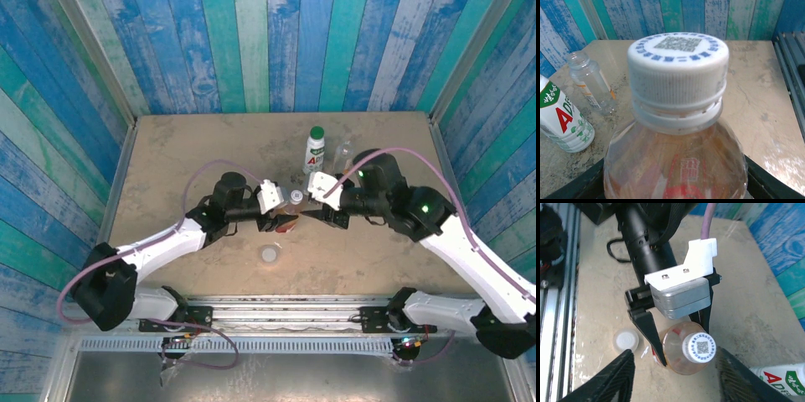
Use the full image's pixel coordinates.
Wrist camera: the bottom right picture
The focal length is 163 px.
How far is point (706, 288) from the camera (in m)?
0.131
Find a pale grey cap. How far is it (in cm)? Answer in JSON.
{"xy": [625, 340], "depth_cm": 36.4}
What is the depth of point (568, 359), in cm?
34.5
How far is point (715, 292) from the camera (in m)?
0.534
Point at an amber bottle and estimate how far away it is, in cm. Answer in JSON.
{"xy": [678, 358], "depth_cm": 18.6}
